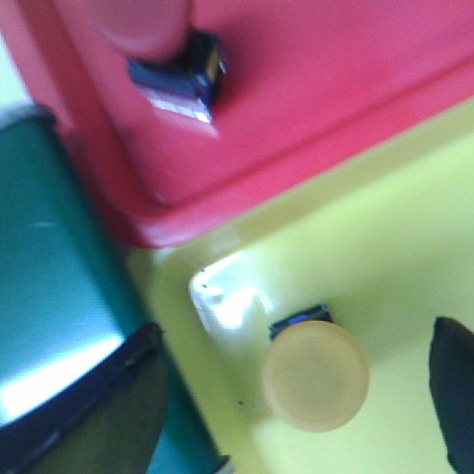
1. Laying a cloth over one half of the frame, left or right, which half leaves the yellow button at 314,364 uncovered?
Options: right | left
left
2. To slide the red tray at 332,76 away from the centre of the photo, which side of it should you push on, left or right?
Options: right | left
left
